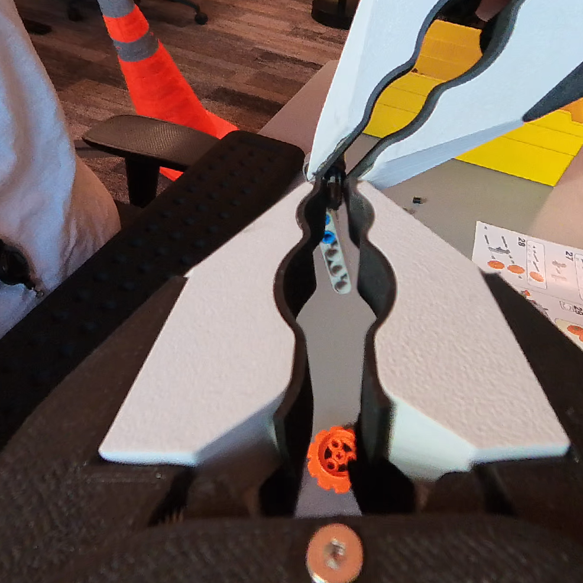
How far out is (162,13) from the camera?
2.601 meters

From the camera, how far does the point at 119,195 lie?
1576 mm

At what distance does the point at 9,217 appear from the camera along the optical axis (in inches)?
16.05

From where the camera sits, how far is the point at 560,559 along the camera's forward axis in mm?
51

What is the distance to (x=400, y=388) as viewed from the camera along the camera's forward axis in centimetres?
7.4

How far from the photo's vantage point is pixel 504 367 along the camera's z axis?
75 millimetres

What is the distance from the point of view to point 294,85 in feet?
7.089

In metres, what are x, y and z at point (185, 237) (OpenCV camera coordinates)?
(-0.089, -0.050, 0.427)

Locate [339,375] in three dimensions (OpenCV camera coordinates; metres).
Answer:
(0.039, 0.060, 0.370)

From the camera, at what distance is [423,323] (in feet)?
0.275

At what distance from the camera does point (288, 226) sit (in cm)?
11.0

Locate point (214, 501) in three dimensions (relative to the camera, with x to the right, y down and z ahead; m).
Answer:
(-0.009, 0.025, 0.064)

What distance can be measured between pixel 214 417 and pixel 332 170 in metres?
0.100
